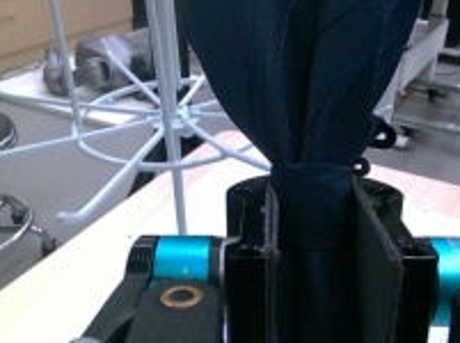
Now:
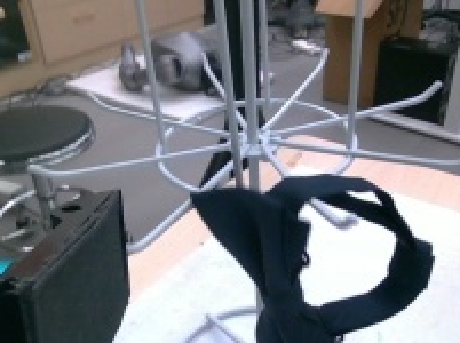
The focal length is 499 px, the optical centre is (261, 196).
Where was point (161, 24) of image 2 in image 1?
[87, 27]
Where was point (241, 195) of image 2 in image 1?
moved
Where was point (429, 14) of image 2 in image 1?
hidden
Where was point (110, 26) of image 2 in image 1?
[33, 28]
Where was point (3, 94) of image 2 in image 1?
out of view
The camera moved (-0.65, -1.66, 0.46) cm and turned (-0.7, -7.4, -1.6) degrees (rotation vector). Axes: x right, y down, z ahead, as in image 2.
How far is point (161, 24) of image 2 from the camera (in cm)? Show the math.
Match in image 1: (87, 27)
Lens distortion: small
With the camera's turn undone = (87, 27) rotated by (0.7, 7.4, 1.6) degrees = (161, 22)
Parallax in y = 22 − 24 = -2 px, too small to triangulate
Depth ≈ 317.2 cm
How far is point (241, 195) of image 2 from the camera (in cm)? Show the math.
Match in image 1: it moved, so can't triangulate
Depth ≈ 18.5 cm
